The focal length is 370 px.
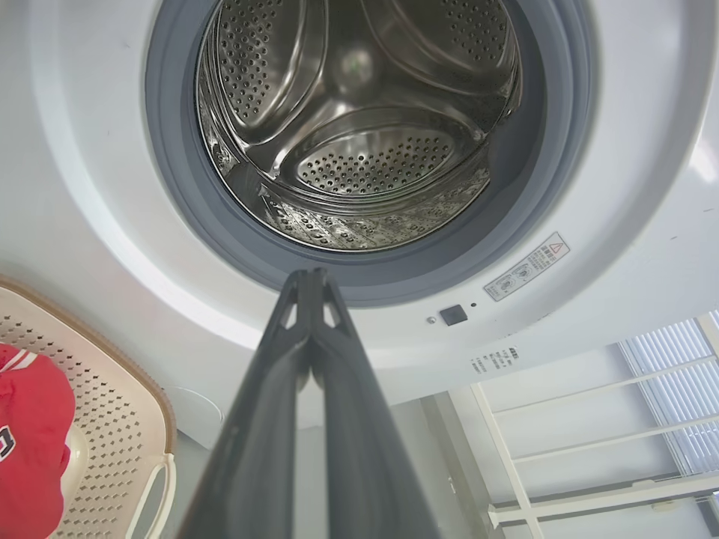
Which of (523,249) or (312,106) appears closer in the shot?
(523,249)

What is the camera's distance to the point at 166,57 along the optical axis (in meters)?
0.252

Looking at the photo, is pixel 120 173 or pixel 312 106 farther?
pixel 312 106

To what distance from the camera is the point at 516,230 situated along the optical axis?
339 millimetres

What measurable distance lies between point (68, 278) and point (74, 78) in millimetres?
211

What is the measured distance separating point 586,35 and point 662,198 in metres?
0.138

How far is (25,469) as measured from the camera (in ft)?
0.959

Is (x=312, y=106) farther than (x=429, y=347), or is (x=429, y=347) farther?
(x=312, y=106)

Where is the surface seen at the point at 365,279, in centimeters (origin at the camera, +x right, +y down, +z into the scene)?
(0.5, 1.0, 39.3)

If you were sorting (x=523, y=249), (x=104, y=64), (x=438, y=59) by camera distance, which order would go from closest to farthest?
1. (x=104, y=64)
2. (x=523, y=249)
3. (x=438, y=59)

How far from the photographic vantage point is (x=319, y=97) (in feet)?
2.059

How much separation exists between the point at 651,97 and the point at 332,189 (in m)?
0.542

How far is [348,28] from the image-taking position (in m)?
0.554

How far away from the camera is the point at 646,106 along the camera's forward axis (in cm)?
27.1

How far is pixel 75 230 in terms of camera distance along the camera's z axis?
0.323 metres

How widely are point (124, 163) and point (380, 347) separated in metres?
0.322

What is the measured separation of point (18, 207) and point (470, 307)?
0.456m

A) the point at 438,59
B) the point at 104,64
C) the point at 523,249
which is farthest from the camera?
the point at 438,59

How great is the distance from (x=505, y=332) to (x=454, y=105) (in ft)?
1.366

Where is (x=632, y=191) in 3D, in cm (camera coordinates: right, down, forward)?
(21.4, -6.2, 30.8)

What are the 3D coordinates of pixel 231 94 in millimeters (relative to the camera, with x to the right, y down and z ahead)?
(-229, -314, 627)

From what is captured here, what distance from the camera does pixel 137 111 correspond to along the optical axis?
0.904ft

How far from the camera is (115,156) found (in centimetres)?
29.8
